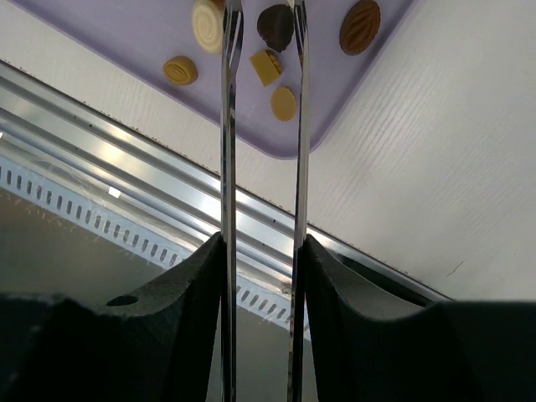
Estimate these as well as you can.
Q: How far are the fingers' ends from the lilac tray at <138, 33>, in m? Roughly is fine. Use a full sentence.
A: From the end effector fingertips to the lilac tray at <138, 33> it is 0.21 metres.
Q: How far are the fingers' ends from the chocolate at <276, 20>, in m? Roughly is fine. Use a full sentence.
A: From the end effector fingertips to the chocolate at <276, 20> it is 0.15 metres.
